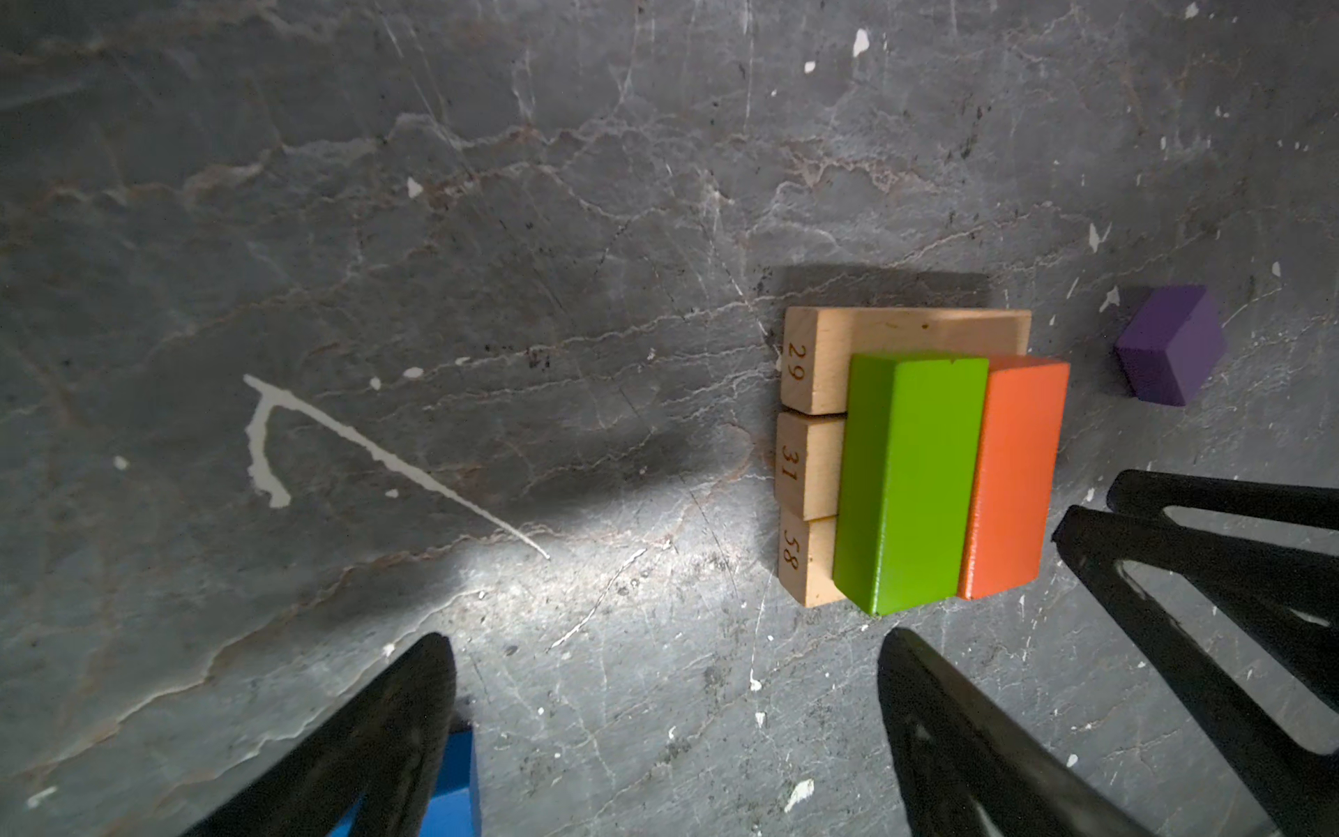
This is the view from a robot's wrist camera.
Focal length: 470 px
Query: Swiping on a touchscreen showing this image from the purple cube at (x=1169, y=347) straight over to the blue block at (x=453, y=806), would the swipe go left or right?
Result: left
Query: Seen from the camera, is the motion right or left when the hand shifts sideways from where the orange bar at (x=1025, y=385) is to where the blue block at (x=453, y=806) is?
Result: left
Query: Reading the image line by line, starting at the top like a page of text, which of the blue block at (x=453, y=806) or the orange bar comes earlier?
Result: the orange bar
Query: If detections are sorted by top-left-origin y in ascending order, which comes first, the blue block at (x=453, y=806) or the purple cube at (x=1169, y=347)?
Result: the purple cube
